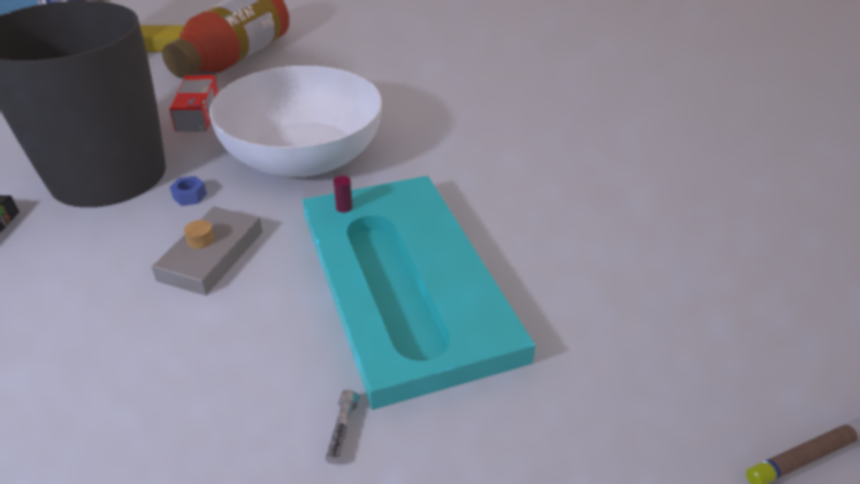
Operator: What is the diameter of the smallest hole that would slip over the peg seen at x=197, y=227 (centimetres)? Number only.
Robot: 1.6
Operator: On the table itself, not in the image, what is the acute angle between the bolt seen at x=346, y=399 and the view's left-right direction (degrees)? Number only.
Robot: 82
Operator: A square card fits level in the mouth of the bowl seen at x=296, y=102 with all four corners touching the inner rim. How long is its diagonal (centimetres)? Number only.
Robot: 11.6
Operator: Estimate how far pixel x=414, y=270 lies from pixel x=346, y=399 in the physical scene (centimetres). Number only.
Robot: 9.4
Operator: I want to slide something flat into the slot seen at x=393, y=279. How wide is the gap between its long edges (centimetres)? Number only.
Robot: 3.0
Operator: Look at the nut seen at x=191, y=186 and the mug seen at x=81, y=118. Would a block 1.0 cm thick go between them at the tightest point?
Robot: yes
